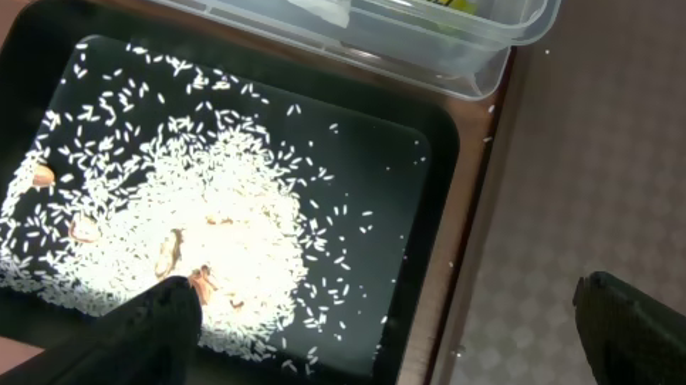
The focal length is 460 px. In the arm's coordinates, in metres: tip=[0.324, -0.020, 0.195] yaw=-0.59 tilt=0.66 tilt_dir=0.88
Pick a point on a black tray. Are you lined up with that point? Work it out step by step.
Black tray: at (398, 129)
Spot straight below the gripper: (355, 252)
Error right in the image ≈ 0.026 m
Error up in the image ≈ 0.080 m
Image right, in the arm's axes = (cos(yaw), sin(yaw)) = (cos(-0.59), sin(-0.59)) = (0.831, -0.556)
Image up, in the arm's axes = (-sin(yaw), cos(yaw)) = (0.556, 0.831)
Move = error right × image right + error up × image up = 0.026 × (0.831, -0.556) + 0.080 × (0.556, 0.831) = (0.066, 0.052) m
New position = tip + move = (0.324, -0.020) + (0.066, 0.052) = (0.390, 0.032) m
Distance to move = √(0.066² + 0.052²) = 0.084 m
Lined up (within 0.02 m)? 0.084 ≥ 0.02, so no
